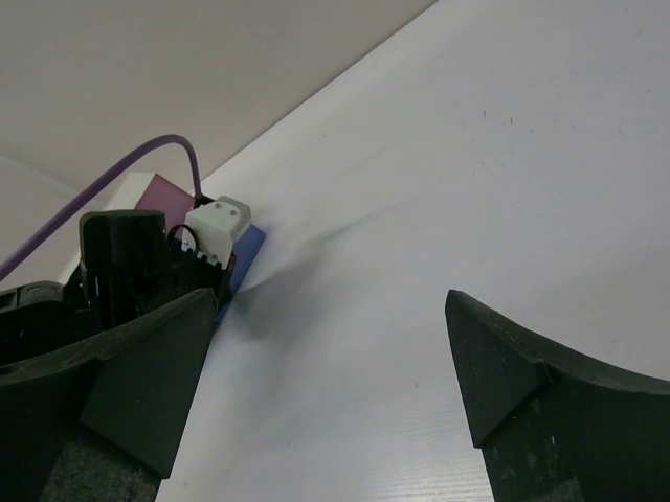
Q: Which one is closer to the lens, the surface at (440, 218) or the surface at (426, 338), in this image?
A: the surface at (426, 338)
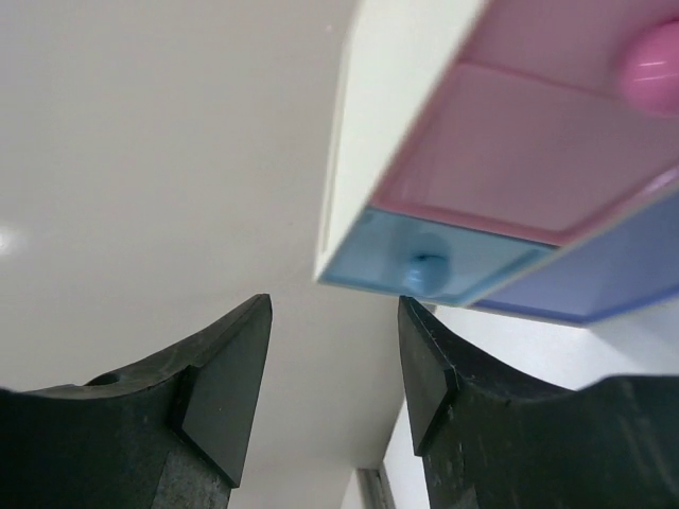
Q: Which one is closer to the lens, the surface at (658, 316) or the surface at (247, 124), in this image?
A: the surface at (658, 316)
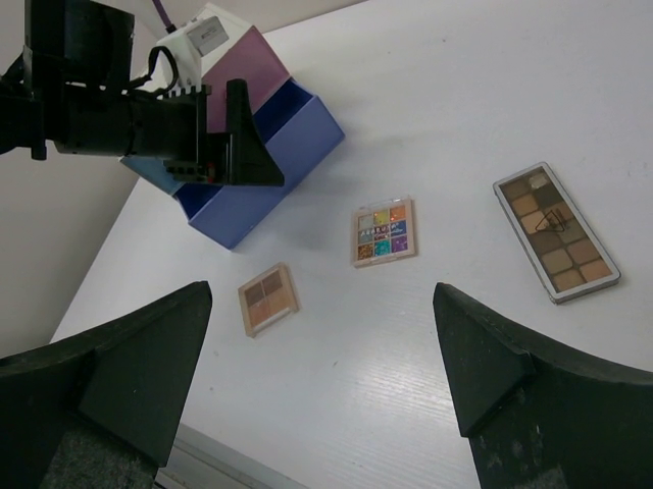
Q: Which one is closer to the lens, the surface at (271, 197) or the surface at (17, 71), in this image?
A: the surface at (17, 71)
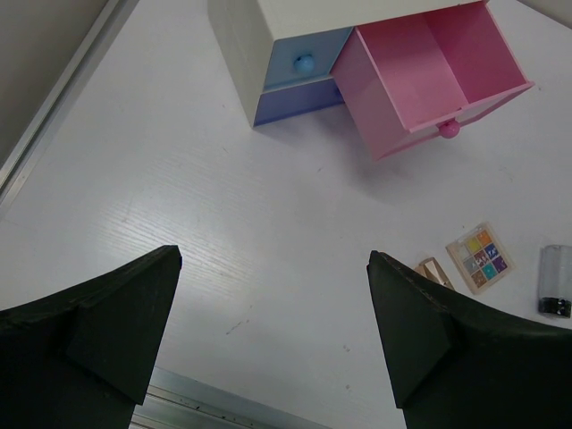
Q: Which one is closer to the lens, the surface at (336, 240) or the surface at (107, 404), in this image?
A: the surface at (107, 404)
